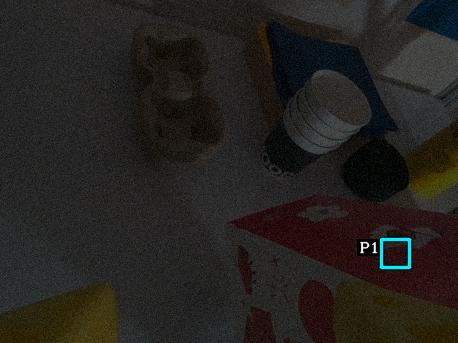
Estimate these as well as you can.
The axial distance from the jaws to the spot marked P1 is 11.0 cm.
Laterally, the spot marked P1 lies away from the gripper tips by 10.1 cm right.
